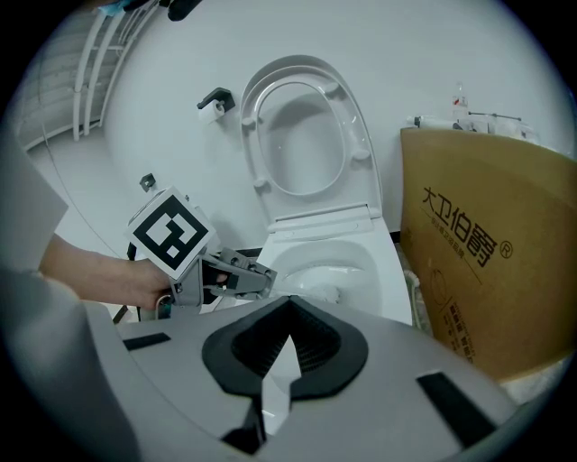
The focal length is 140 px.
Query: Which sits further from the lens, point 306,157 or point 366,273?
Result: point 306,157
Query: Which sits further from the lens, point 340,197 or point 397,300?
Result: point 340,197
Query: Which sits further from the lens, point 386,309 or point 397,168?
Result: point 397,168
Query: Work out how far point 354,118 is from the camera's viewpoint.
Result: 0.268 metres
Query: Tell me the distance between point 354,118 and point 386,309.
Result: 0.418 metres
